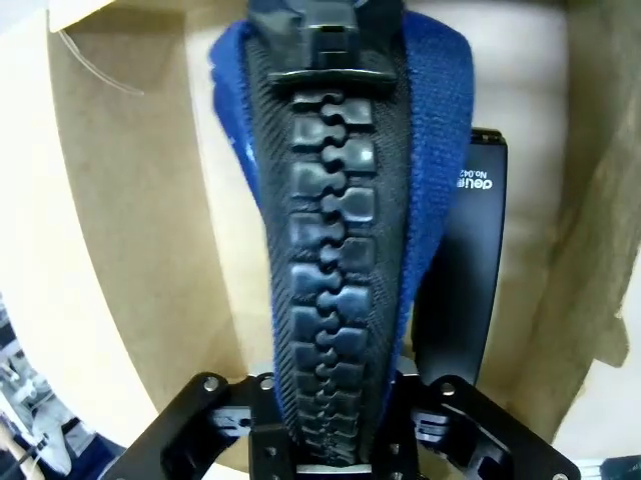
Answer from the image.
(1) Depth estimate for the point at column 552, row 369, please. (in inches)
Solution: 5.1 in
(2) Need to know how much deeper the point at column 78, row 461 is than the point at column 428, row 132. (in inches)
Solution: 64.6 in
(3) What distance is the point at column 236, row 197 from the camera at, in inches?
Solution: 7.4 in
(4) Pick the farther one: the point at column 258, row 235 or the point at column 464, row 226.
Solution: The point at column 258, row 235
